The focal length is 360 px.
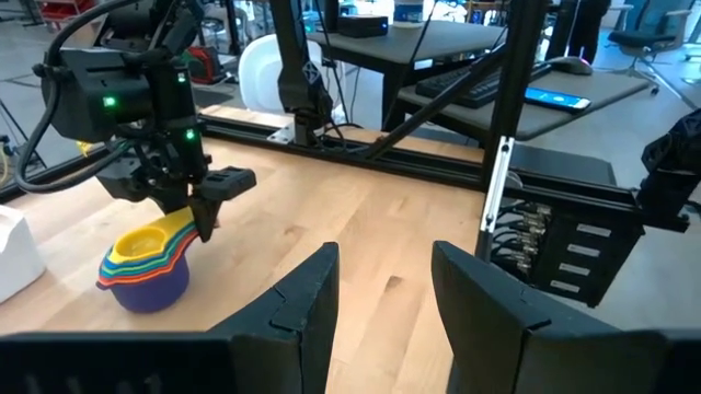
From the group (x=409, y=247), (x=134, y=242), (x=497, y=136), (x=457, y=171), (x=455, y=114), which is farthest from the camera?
(x=455, y=114)

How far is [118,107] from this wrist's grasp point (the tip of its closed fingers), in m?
0.333

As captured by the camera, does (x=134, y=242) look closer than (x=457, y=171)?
Yes

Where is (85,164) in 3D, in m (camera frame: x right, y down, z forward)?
(-0.522, -0.070, 0.684)

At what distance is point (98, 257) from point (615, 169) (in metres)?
2.808

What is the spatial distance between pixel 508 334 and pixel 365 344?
0.331m

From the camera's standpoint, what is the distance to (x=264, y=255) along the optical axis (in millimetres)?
480

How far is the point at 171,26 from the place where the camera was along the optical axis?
1.106 ft

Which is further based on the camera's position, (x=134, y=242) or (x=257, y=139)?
(x=257, y=139)

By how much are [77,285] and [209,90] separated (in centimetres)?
378.9

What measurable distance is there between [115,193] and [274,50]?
122.2 cm

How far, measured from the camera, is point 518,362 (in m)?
0.060

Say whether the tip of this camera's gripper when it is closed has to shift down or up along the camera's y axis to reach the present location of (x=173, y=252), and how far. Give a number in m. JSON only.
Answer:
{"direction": "down", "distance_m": 0.040}

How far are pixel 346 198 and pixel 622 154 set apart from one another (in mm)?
2767

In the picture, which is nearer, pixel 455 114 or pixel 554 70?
pixel 455 114

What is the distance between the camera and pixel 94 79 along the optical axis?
0.310m

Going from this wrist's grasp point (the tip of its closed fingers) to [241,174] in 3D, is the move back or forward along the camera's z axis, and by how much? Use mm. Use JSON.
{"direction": "forward", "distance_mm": 275}

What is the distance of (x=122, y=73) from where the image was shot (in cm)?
33.2

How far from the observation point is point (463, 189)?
0.625 metres

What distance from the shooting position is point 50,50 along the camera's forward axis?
295 mm

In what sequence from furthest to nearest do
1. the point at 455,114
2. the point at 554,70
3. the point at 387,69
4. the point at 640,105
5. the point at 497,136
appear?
the point at 640,105, the point at 554,70, the point at 387,69, the point at 455,114, the point at 497,136

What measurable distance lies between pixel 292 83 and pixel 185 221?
324 mm

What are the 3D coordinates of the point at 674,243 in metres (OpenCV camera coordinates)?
(1.547, 0.208, 1.693)

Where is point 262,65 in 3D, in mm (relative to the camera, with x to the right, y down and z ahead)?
(-363, -539, 1407)

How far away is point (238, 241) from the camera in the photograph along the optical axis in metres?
0.504

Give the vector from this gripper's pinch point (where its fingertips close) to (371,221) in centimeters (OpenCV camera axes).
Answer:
(1.8, 1.3, 43.6)

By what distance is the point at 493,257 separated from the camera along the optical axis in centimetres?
67.9
